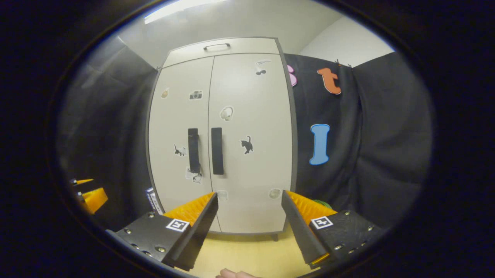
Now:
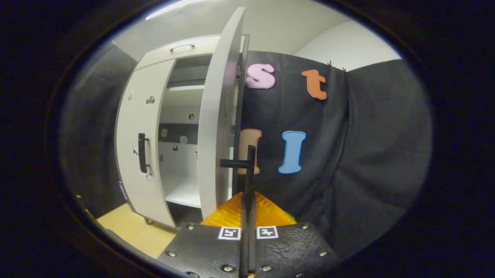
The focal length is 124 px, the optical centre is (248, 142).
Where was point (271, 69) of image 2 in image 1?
[291, 69]
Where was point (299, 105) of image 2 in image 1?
[320, 100]
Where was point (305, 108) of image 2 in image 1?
[325, 103]
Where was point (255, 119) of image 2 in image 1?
hidden
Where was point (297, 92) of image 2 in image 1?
[316, 89]
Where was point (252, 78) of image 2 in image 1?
hidden
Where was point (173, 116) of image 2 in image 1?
hidden
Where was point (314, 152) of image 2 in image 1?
[337, 142]
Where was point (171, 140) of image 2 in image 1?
hidden
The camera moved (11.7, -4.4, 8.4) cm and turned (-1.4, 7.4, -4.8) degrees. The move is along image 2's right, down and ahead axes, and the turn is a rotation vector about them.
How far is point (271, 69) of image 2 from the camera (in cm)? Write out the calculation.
Match in image 1: (291, 69)
Lens distortion: too large to triangulate
Depth by eye ≈ 67.9 cm
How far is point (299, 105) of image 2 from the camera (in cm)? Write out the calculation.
Match in image 1: (320, 100)
Lens distortion: too large to triangulate
Depth by eye ≈ 68.7 cm
